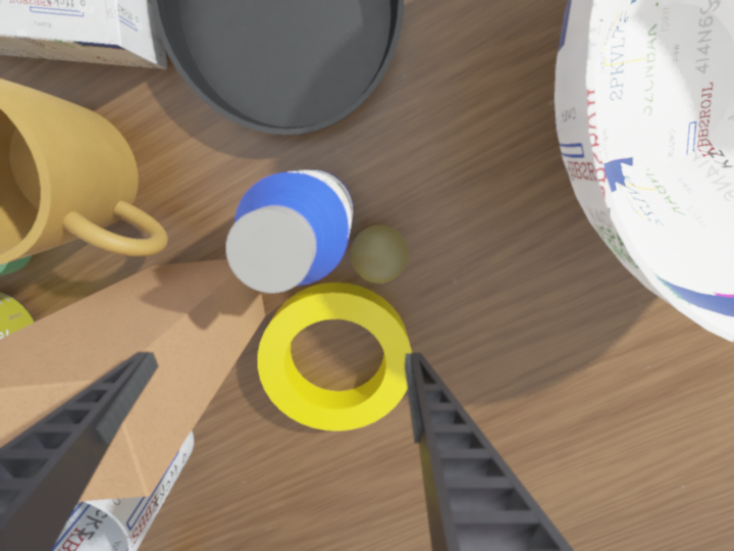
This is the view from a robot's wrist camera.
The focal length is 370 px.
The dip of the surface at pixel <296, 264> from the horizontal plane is 0 degrees.
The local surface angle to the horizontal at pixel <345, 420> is 0 degrees.
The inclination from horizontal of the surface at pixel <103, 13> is 0 degrees.
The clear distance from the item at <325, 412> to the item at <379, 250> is 1.3 centimeters.
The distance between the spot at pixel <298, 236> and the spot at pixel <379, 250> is 11.1 centimeters.
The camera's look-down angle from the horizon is 73 degrees.
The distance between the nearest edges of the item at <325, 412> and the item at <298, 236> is 3.0 centimeters.
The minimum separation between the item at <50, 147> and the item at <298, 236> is 6.5 centimeters.
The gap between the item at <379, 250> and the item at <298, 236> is 0.7 centimeters.
